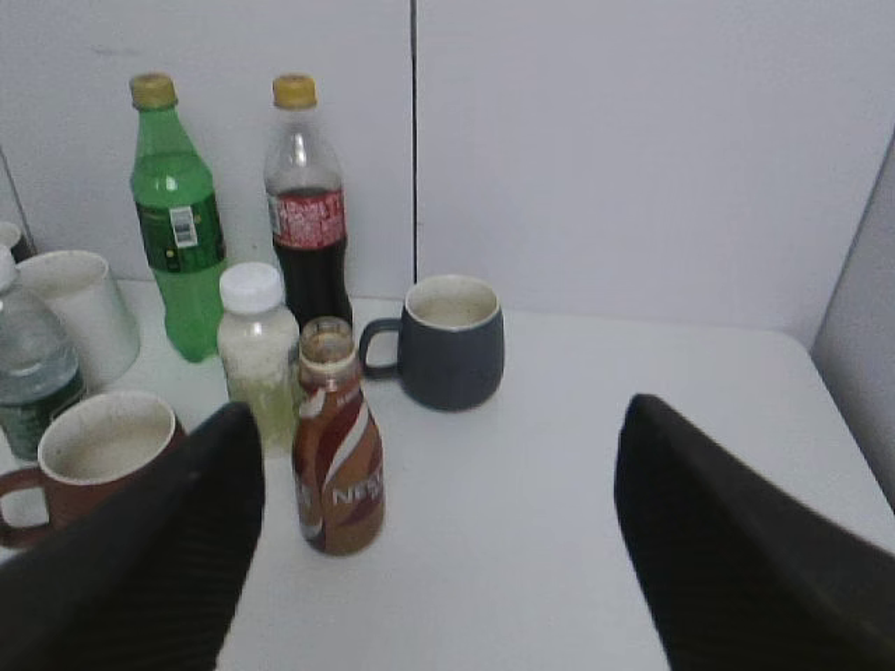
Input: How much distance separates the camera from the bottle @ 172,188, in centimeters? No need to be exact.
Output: Roughly 52cm.
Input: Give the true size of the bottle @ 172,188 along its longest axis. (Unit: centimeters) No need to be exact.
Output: around 23cm
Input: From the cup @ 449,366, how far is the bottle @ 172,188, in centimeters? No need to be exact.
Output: Best guess: 25cm.
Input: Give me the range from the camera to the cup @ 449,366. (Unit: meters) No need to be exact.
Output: Roughly 0.52m.
